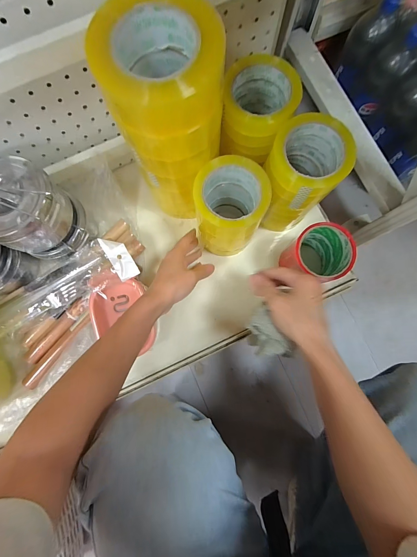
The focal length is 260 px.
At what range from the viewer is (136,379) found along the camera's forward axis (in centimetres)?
48.3

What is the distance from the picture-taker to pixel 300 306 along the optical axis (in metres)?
0.320

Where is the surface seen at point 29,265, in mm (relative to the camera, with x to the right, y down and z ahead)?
(-328, -23, 482)

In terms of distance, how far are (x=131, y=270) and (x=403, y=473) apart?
1.399 feet

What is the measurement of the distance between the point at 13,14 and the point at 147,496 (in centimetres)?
47.1

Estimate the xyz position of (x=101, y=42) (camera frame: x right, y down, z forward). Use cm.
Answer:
(-9.6, -21.2, 23.6)

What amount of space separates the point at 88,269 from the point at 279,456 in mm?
575

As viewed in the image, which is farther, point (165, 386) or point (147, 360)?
point (165, 386)

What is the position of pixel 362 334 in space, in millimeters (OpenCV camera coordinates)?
(373, 137, 639)

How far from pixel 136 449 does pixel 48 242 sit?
0.334 m

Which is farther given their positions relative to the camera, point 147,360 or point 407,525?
point 147,360

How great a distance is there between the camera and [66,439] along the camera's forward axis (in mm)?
265

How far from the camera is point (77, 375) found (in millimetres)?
291

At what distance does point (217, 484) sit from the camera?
0.868 feet

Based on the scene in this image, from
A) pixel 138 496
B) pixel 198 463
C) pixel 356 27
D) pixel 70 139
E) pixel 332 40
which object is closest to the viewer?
pixel 138 496

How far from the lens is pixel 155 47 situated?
28.5cm

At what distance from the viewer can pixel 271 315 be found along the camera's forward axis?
0.345 metres

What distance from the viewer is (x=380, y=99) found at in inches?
21.56

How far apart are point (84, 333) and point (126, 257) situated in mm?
154

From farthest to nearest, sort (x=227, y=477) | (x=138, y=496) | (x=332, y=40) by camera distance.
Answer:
(x=332, y=40)
(x=227, y=477)
(x=138, y=496)

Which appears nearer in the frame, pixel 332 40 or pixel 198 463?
pixel 198 463

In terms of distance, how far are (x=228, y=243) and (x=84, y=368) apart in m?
0.286

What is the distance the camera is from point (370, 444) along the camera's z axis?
0.883 feet
